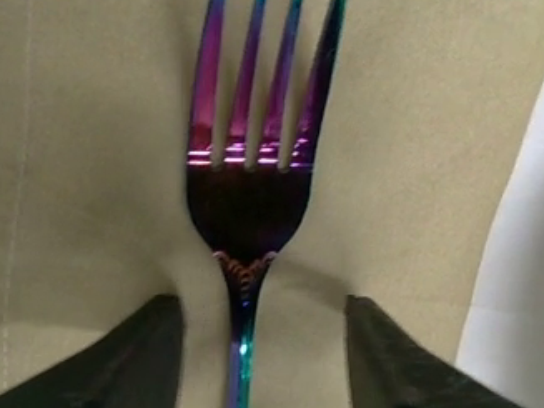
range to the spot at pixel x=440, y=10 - 0.12 m
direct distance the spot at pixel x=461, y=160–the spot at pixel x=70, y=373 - 0.09 m
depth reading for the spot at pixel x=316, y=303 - 0.15 m
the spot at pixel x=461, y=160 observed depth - 0.14 m
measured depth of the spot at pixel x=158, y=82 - 0.12 m
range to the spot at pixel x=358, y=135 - 0.13 m
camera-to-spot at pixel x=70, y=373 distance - 0.09 m
